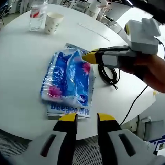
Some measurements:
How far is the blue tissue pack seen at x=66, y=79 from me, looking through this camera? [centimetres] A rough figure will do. 15 centimetres.
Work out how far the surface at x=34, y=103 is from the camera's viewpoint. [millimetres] It's 125 millimetres away.
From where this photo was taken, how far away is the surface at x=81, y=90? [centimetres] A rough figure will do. It's 16 centimetres away.
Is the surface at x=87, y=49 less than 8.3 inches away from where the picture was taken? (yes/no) No.
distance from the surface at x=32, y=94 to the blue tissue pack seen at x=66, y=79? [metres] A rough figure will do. Close to 0.09 metres.
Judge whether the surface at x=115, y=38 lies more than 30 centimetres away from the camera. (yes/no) Yes.
